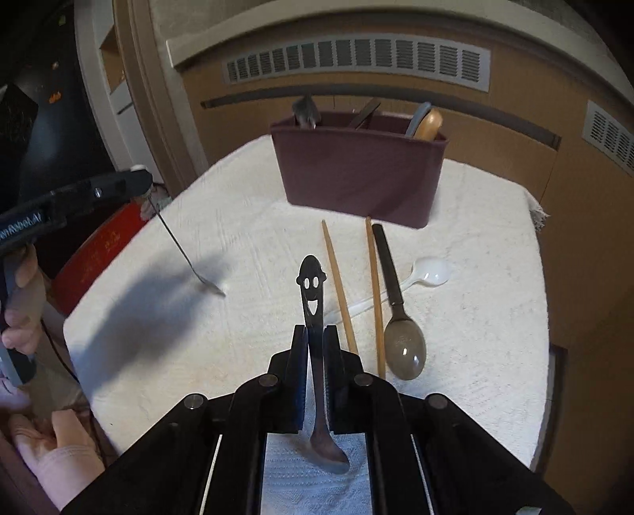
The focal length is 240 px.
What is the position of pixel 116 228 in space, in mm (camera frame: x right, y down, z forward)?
(-1490, -306, 1367)

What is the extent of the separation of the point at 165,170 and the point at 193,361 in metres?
0.770

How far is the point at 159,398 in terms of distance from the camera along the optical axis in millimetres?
155

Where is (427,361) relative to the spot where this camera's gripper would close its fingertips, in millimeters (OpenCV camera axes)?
(82, 32, 29)

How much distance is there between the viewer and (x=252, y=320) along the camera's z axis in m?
0.201

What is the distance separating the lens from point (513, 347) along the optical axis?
5.83 inches

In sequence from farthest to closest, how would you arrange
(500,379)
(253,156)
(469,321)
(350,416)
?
(253,156) > (469,321) > (500,379) > (350,416)

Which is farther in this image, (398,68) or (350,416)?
(398,68)

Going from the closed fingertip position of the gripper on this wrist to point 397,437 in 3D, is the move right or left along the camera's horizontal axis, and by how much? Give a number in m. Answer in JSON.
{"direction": "right", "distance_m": 0.021}

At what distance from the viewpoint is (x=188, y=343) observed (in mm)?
191

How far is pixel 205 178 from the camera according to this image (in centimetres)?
39.7

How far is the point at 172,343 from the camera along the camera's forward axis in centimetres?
19.1

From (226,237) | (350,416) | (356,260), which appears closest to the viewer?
(350,416)

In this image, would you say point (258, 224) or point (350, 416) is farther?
point (258, 224)

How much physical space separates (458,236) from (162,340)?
325mm

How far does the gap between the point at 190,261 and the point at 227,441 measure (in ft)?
0.819

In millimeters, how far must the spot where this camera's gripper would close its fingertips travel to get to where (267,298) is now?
97

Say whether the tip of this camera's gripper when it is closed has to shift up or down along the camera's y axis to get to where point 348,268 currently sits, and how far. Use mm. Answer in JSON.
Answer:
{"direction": "up", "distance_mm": 37}

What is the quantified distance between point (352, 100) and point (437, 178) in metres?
0.300

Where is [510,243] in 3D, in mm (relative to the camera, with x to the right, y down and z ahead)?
(231, -30, 221)

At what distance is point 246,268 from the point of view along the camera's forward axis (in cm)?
24.2

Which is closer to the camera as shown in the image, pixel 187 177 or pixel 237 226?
pixel 237 226

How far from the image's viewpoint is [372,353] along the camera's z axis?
0.170 m

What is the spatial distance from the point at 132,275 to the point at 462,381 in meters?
0.377

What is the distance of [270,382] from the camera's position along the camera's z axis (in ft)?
0.256

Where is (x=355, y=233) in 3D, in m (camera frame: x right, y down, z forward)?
(0.043, -0.039, 0.258)

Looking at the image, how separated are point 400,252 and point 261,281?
0.455ft
